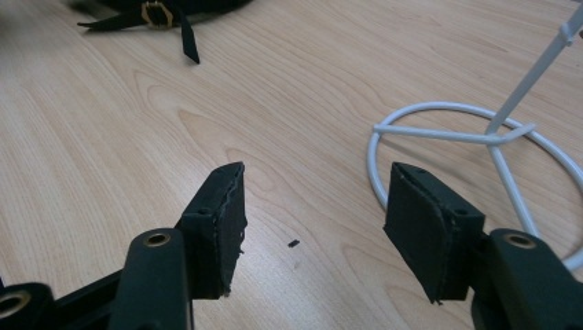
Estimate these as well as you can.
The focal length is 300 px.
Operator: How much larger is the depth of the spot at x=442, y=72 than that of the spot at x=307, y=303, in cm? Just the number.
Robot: 12.4
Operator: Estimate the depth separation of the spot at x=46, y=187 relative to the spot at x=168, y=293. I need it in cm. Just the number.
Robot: 12.6
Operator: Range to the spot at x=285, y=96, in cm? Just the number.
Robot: 23.7
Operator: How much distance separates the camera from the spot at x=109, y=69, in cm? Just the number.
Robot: 25.6
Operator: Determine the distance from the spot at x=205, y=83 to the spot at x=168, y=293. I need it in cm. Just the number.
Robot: 22.0
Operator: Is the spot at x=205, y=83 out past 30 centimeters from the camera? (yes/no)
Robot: no
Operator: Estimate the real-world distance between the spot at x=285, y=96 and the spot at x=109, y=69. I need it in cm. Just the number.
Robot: 15.6
